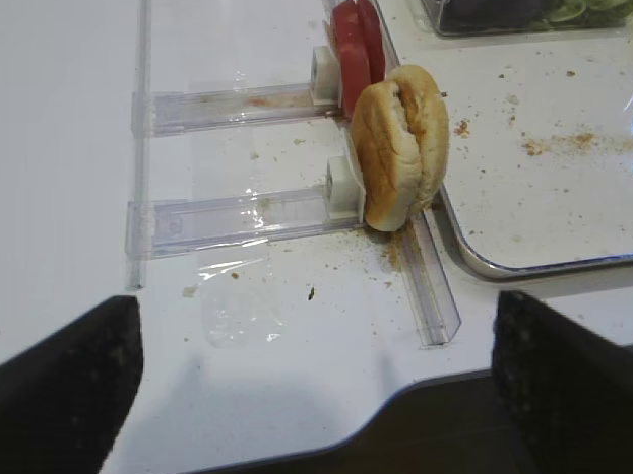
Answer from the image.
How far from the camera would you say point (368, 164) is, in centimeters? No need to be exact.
About 29cm from the camera.
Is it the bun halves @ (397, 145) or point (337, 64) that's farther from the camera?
Point (337, 64) is deeper.
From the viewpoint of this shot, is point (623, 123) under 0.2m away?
No.
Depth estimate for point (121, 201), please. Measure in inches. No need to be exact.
Its depth is about 13in.
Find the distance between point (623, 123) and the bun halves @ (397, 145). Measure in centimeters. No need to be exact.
Around 23cm.
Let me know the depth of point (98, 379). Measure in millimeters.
I'd estimate 100mm.
